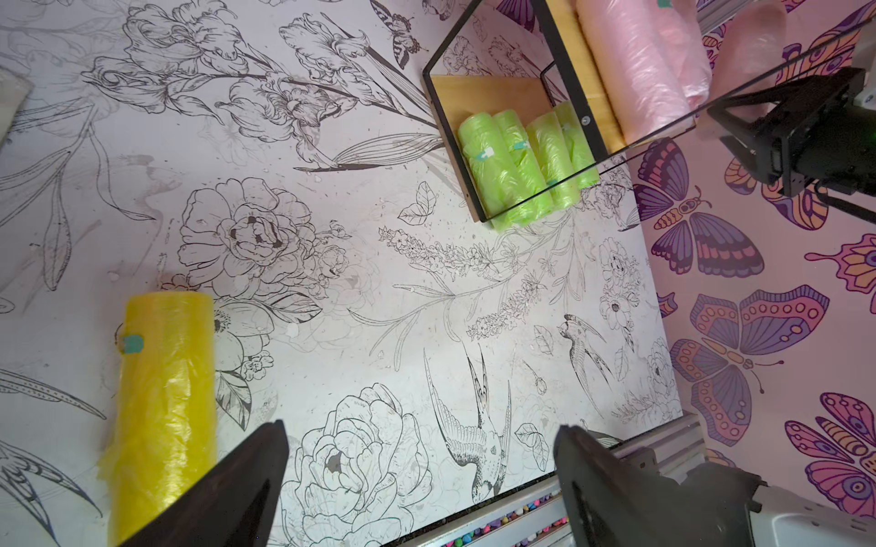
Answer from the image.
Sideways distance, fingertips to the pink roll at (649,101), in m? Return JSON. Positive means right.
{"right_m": 0.194}

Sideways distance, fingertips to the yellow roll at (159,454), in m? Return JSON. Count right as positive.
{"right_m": -0.153}

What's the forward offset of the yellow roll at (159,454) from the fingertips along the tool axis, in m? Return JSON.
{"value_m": 0.051}

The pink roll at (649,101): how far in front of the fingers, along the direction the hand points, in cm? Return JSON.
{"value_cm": 23.3}

